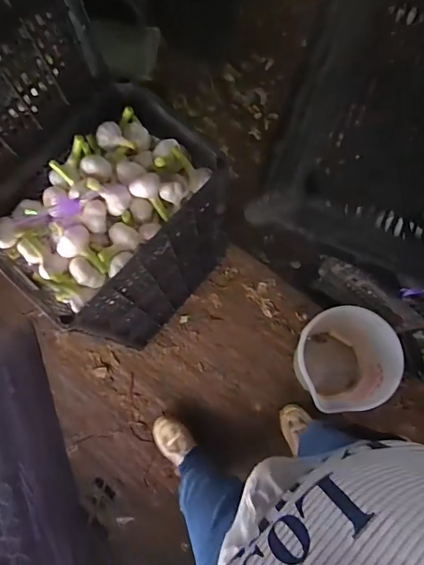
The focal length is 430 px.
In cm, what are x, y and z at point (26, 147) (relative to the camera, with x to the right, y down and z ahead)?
(-36.0, -26.3, 82.8)

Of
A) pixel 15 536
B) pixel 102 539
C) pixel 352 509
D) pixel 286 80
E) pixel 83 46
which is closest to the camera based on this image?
pixel 352 509

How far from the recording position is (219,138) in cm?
180.3

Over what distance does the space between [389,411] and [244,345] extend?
0.486 metres

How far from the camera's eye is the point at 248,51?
182.8cm

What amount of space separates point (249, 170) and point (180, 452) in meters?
1.142

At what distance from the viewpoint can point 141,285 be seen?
0.954 meters

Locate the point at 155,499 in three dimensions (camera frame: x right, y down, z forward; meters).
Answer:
(-0.168, 0.643, 1.262)

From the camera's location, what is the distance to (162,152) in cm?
84.5

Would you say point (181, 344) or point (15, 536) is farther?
point (181, 344)

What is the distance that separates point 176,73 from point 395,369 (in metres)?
1.460

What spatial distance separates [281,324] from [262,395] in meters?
0.246

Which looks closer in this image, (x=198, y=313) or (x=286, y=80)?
(x=198, y=313)

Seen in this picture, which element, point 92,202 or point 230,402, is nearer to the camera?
point 92,202

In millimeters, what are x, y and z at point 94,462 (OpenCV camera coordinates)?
(-357, 545, 1291)

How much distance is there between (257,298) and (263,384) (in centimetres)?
28.6

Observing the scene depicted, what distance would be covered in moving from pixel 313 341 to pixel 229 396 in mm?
329

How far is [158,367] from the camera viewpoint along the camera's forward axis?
1.398 meters

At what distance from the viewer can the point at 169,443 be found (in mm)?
1228

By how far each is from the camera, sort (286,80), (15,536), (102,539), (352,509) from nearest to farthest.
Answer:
(352,509), (15,536), (102,539), (286,80)

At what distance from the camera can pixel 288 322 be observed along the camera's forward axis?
144.7 centimetres

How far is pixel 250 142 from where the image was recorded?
1.738 m

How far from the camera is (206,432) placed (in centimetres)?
135.9
